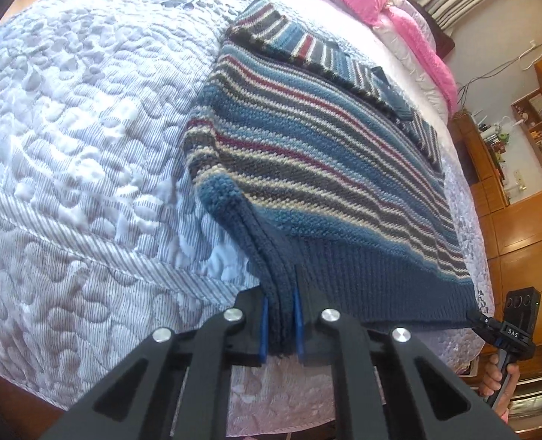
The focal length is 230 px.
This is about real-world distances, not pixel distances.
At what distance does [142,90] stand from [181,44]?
10.0 cm

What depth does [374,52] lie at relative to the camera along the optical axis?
556 mm

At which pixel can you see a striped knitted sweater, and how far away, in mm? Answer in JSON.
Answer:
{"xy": [317, 165], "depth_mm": 218}

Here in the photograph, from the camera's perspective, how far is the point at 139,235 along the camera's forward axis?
0.451 ft

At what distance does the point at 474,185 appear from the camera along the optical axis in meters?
1.440

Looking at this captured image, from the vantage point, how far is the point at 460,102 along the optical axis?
5.063 ft

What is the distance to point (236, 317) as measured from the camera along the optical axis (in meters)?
0.075

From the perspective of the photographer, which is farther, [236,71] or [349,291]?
[236,71]

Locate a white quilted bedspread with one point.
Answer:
(73,138)

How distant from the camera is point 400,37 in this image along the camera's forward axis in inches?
26.50

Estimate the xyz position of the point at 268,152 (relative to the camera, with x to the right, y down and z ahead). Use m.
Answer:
(-0.003, -0.059, 0.196)

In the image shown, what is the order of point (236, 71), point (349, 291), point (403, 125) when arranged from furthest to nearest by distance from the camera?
point (403, 125), point (236, 71), point (349, 291)

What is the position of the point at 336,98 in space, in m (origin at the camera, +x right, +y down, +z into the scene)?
(0.091, -0.174, 0.287)

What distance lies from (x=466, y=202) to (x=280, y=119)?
774 mm

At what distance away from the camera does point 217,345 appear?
0.061 m

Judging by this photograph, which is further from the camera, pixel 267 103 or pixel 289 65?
pixel 289 65

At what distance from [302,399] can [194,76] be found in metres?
0.322

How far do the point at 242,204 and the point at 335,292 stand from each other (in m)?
0.111

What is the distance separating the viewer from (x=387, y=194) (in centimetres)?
27.9
